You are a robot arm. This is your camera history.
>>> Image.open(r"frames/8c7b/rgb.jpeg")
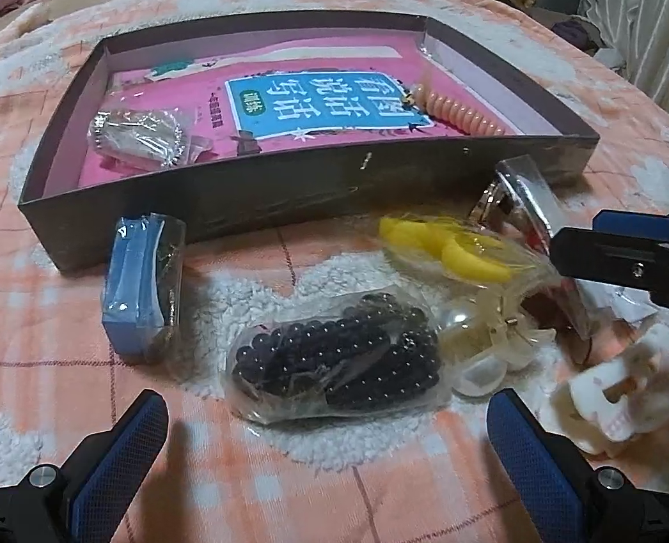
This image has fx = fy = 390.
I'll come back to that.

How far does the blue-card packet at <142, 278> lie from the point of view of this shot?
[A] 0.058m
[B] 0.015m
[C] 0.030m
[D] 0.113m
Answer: D
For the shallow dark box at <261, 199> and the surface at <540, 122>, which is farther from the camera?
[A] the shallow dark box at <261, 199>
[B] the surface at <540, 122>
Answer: B
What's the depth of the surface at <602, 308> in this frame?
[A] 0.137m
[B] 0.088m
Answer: A
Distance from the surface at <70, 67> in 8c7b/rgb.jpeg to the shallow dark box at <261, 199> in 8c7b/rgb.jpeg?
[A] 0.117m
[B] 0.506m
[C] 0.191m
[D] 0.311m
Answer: D
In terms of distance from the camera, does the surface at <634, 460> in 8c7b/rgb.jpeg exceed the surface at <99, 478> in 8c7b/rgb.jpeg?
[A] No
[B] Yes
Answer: B
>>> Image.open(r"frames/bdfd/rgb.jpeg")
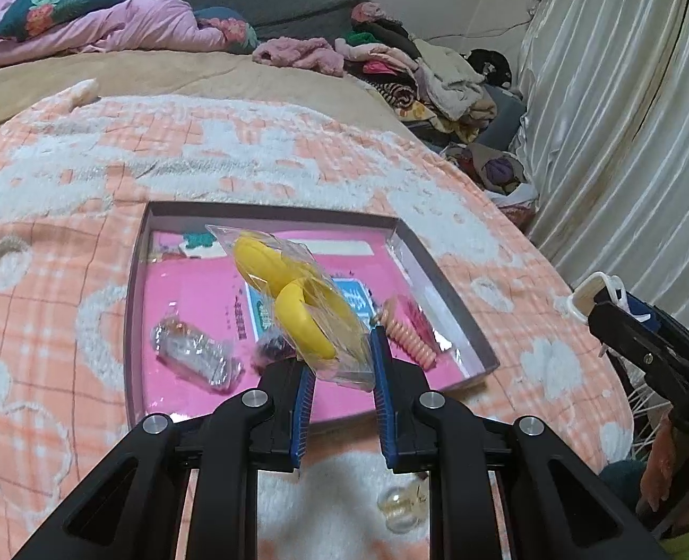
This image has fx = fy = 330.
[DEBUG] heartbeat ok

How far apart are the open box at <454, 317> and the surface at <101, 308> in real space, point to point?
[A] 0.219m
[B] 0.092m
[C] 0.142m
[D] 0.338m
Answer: D
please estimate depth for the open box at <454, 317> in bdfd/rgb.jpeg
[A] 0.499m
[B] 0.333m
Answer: B
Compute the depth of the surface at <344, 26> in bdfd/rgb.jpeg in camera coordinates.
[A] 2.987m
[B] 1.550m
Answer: B
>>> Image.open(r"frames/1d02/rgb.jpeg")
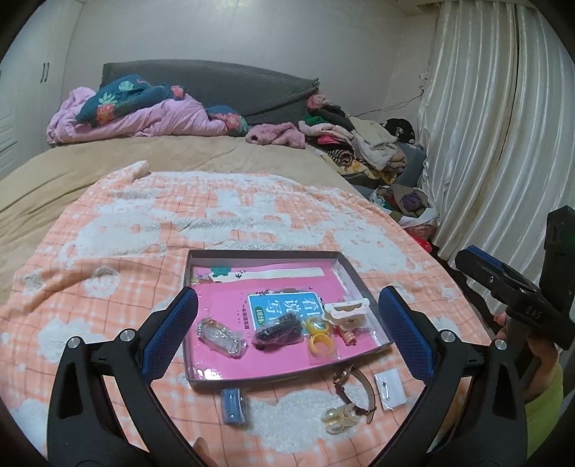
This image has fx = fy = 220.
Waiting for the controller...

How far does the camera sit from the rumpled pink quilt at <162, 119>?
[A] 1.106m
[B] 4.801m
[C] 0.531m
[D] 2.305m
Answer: A
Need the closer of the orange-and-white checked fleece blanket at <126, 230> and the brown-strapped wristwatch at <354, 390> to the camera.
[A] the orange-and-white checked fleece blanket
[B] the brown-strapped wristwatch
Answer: B
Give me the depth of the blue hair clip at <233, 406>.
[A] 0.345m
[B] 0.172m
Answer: B
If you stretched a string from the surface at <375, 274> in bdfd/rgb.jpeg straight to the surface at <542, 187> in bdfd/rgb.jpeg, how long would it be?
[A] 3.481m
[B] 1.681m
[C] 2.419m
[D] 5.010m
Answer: B
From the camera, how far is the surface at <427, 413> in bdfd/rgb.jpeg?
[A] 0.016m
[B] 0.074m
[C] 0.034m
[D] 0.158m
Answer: B
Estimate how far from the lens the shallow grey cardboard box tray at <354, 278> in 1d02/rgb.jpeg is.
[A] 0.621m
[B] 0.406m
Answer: B
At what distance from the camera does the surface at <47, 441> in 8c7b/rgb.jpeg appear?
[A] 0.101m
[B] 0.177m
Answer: A
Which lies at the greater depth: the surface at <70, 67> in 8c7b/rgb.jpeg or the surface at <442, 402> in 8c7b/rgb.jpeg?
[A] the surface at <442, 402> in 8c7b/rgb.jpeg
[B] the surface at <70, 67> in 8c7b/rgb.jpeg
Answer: B
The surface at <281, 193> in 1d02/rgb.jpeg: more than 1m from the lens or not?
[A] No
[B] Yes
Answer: A
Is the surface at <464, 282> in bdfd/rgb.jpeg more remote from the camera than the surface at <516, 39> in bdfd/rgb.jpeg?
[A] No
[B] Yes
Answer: A
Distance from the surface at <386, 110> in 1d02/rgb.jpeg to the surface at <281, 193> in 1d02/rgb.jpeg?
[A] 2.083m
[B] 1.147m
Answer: A
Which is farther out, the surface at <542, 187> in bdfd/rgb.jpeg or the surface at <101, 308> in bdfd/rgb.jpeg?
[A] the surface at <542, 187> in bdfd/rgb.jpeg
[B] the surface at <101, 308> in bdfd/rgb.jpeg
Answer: A
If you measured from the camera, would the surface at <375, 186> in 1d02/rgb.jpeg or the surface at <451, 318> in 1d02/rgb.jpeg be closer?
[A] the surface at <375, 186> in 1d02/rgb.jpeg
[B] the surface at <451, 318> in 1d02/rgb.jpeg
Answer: B
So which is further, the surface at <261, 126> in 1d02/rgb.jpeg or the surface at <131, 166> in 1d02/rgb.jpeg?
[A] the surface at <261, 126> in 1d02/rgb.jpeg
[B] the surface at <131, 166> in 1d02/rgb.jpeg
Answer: A
